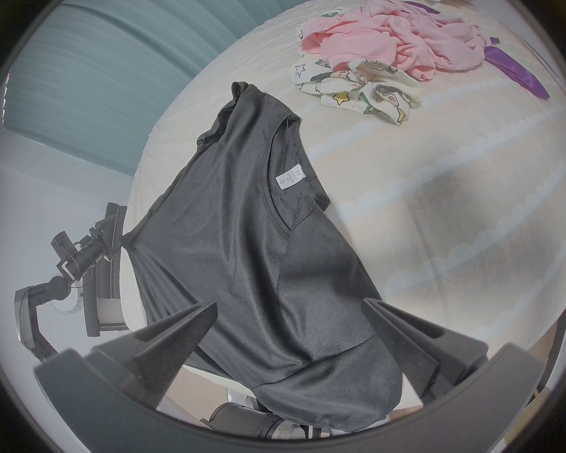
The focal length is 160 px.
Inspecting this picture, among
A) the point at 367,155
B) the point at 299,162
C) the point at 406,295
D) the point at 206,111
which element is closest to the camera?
the point at 406,295

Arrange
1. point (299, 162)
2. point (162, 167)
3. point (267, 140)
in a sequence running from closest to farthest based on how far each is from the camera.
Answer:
point (299, 162) → point (267, 140) → point (162, 167)

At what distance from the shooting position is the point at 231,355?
16.7cm

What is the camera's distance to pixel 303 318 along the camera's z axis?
138mm

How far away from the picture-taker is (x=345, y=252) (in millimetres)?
127

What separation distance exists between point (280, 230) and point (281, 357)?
0.439 feet

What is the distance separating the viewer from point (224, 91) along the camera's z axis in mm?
342

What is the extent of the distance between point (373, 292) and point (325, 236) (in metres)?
0.062

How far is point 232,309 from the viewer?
0.590 feet

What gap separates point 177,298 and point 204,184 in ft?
0.713

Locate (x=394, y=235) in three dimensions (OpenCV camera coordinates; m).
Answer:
(0.095, 0.008, 0.118)

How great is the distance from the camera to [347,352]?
108mm

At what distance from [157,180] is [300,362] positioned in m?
0.625

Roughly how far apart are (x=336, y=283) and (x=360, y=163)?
0.384 feet

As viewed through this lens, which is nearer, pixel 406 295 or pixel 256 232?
pixel 406 295

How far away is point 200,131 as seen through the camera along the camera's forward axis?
0.339 metres

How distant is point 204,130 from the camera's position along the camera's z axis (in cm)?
32.8

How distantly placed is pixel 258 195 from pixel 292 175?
0.048 m

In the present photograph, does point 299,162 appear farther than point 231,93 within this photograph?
No

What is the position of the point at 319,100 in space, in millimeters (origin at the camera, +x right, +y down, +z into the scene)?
(48, -166, 171)

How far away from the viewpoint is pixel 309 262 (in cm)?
13.6

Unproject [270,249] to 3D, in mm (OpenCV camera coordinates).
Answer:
(-13, 25, 171)

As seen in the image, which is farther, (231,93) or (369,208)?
(231,93)
